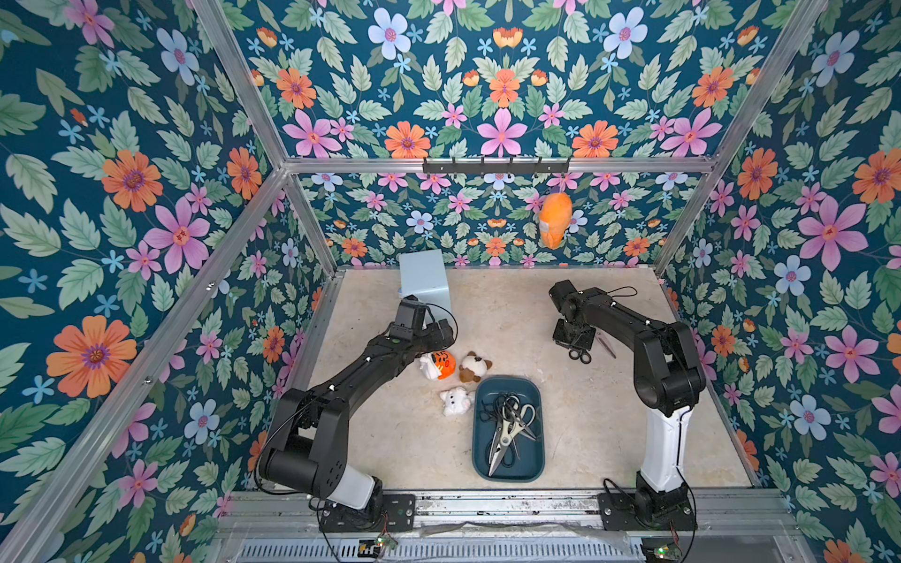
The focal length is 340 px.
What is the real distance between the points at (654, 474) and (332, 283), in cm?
109.6
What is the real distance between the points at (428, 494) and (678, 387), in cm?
57.7
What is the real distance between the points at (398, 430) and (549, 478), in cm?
38.6
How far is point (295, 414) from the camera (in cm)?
45.4
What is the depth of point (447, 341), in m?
0.836
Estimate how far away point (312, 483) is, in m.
0.439
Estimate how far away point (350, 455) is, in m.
0.831
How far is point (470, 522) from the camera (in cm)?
74.1
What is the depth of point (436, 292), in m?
0.961
